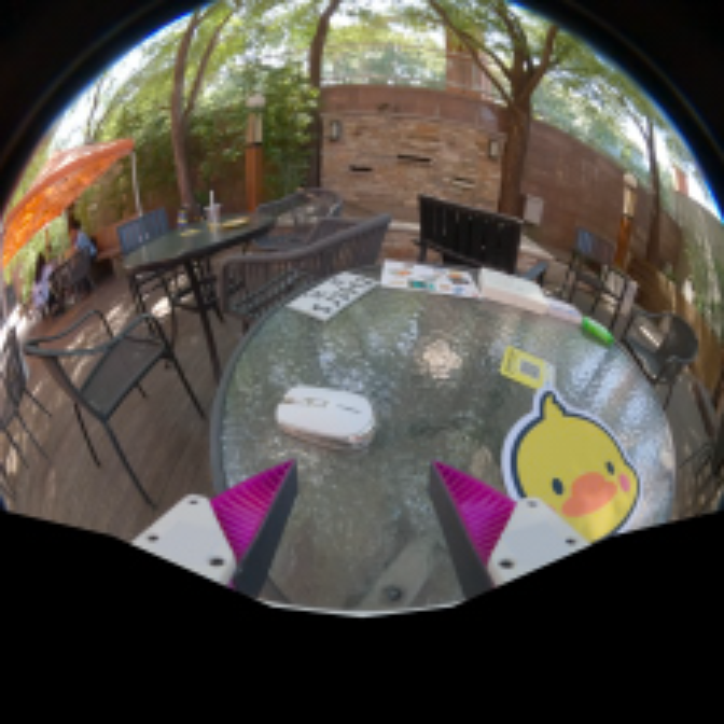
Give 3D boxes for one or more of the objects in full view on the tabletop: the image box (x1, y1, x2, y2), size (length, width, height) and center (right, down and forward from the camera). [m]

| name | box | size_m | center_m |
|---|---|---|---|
| white computer mouse | [275, 385, 375, 449] | [0.099, 0.053, 0.024] | [-0.035, 0.054, 0.278] |

